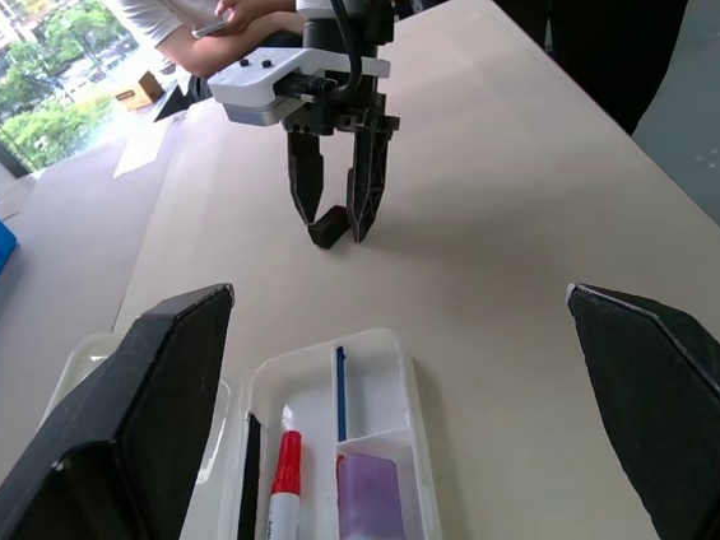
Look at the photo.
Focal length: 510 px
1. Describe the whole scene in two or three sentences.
A black and white robot gripper is at a light-coloured table, with a small dark object between its fingers. In the foreground, two black gripper jaws frame a white divided tray holding a red-capped marker, a thin blue item and a purple object. Someone holding a phone sits at the far side, near a window with greenery outside.
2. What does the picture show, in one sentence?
A robot gripper holds a small black object at a pale table, with a white compartment tray of stationery in the foreground.
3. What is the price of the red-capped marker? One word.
Unknown
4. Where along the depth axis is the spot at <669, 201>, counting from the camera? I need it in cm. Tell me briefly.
Around 28.3 centimetres.
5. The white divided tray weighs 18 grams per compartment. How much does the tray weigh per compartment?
18 grams
